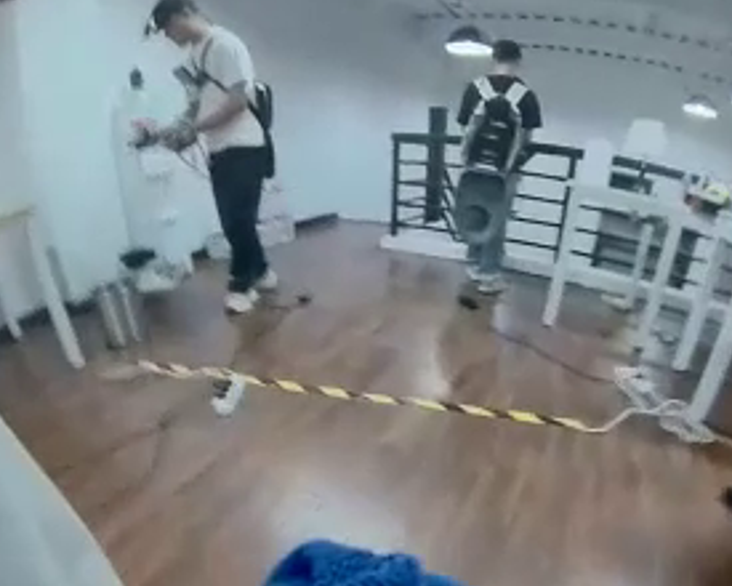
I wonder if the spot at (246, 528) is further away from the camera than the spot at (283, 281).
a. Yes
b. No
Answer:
b. No
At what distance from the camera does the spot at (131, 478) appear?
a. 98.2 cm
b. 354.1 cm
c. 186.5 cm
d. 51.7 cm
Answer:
a. 98.2 cm
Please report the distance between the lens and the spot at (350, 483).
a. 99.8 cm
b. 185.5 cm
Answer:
a. 99.8 cm
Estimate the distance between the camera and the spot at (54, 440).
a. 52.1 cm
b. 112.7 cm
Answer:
b. 112.7 cm
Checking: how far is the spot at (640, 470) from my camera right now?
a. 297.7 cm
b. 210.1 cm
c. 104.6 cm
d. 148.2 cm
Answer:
c. 104.6 cm
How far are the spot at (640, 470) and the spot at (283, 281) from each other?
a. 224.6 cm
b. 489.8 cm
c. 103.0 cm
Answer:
a. 224.6 cm
